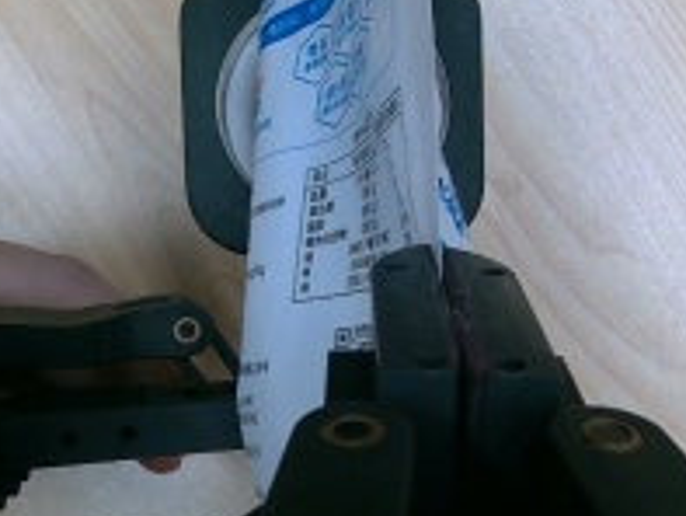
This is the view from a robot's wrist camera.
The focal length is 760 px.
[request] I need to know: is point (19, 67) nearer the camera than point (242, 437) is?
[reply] Nope
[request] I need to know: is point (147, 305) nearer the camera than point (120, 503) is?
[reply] Yep
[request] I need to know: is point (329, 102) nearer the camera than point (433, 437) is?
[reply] Nope
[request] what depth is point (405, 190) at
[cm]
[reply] About 12.1 cm
